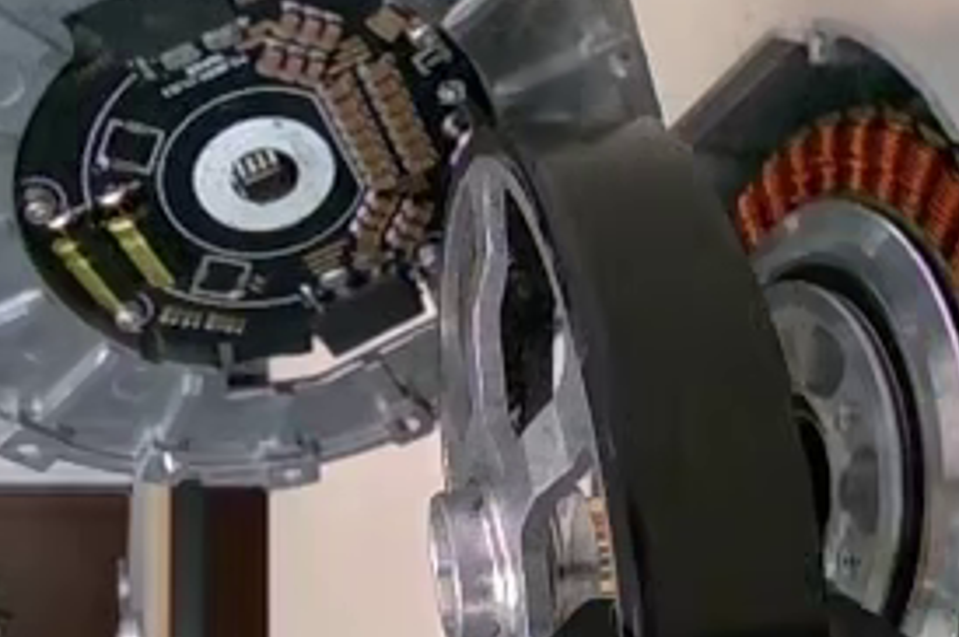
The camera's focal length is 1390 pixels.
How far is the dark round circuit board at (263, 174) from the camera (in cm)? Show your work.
Actual span: about 4.8 cm
Endpoints: (39, 101), (435, 231)
Span in the image = sqrt((435 - 39)^2 + (231 - 101)^2) = 417 px
Distance from the camera = focal length * actual span / span in the image = 1390 * 4.8 / 417 = 16.0 cm
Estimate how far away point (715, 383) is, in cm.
8.8
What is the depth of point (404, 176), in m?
0.162
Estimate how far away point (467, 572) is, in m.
0.146
